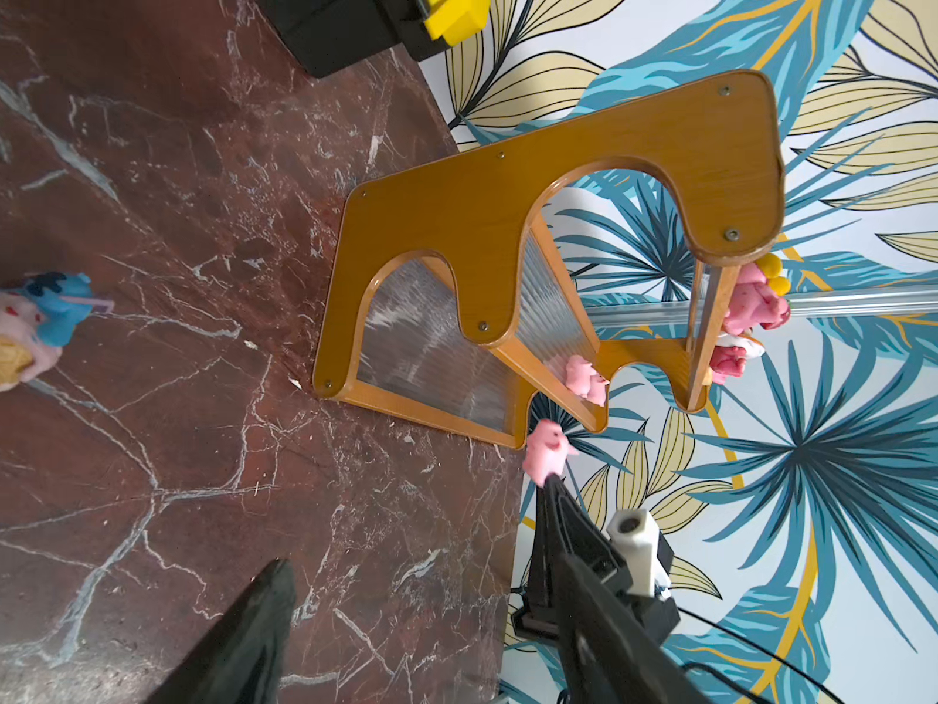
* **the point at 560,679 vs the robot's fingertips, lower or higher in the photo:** lower
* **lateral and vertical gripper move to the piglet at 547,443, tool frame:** right by 0.095 meters and down by 0.108 meters
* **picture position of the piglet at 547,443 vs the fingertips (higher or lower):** higher
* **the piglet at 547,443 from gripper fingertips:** 0.228 meters
